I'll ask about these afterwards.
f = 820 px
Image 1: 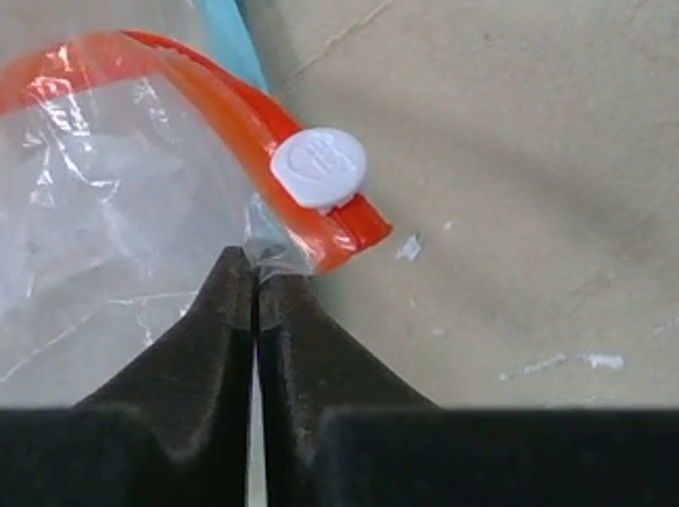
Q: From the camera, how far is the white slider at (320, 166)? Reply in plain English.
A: That's 13.0 cm.
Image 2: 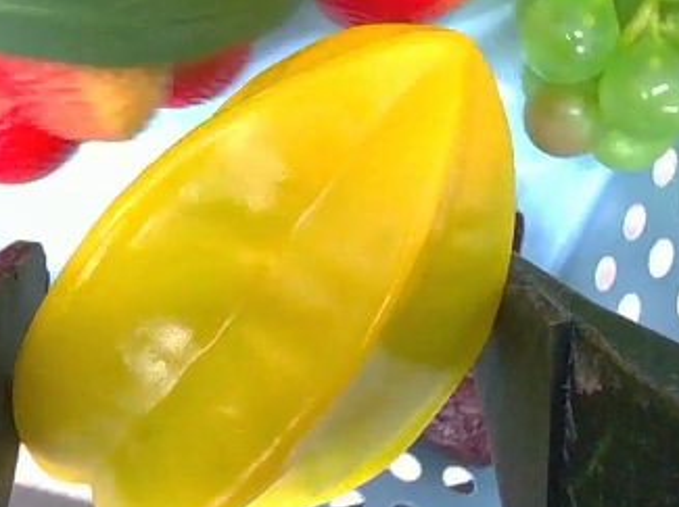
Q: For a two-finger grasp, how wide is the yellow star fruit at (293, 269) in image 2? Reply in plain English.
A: Somewhere near 7.9 cm.
